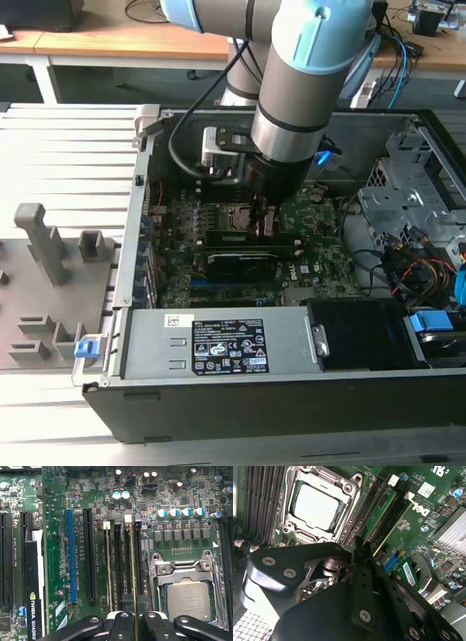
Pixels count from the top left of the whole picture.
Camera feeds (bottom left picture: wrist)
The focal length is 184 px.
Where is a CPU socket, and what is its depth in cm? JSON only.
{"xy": [188, 597], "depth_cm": 18.4}
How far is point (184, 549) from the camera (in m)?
0.194
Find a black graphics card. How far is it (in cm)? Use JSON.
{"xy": [33, 604], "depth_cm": 11.4}
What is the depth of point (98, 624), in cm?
9.4
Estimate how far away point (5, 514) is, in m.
0.176
